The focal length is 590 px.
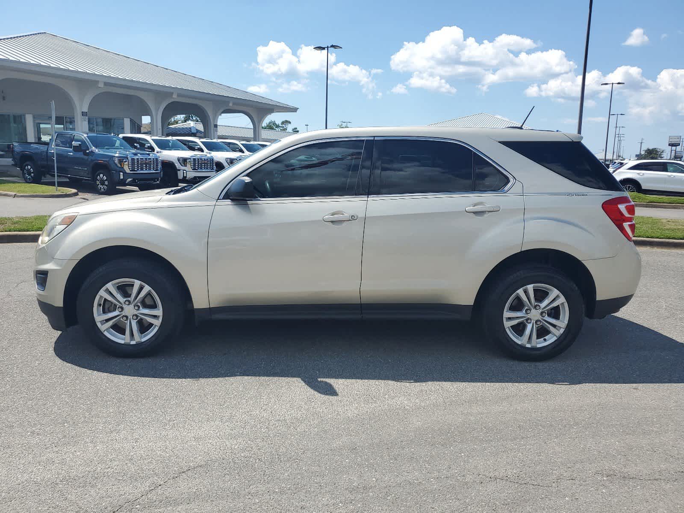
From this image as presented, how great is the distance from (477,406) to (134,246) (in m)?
2.84

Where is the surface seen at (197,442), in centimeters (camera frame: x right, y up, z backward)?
(-83, -107, -341)

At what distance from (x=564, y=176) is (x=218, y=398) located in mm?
3184

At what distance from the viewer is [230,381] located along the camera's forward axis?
14.3ft

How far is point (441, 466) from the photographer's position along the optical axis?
315cm

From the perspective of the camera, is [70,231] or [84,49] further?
[84,49]

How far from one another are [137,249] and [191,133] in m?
41.8

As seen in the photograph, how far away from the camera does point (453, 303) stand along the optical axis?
4750mm

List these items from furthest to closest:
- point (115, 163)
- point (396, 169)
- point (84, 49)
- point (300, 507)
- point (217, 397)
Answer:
point (84, 49), point (115, 163), point (396, 169), point (217, 397), point (300, 507)

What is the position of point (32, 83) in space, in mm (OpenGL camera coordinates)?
(-16502, 9249, -31688)

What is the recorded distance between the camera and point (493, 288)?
4711mm

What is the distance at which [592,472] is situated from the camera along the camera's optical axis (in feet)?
10.2

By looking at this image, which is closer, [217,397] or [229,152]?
[217,397]

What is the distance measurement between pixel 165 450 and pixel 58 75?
86.9 feet

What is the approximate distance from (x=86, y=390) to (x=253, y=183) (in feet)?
6.39

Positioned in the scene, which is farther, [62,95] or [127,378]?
[62,95]

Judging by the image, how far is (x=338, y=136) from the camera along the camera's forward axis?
15.8ft

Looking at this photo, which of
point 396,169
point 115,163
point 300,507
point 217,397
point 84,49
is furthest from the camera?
point 84,49

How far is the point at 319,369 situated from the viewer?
461 cm

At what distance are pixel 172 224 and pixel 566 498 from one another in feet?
10.9

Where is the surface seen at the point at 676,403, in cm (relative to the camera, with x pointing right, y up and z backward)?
(226, -99, -402)

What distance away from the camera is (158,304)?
184 inches

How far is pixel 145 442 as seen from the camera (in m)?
3.41
